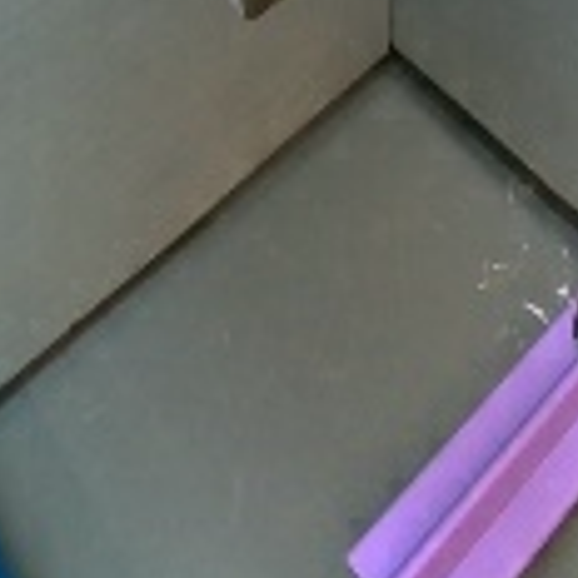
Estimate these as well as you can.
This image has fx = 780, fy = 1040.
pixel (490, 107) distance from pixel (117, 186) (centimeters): 17.5
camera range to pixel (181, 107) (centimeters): 35.5
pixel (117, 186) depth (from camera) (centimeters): 34.5
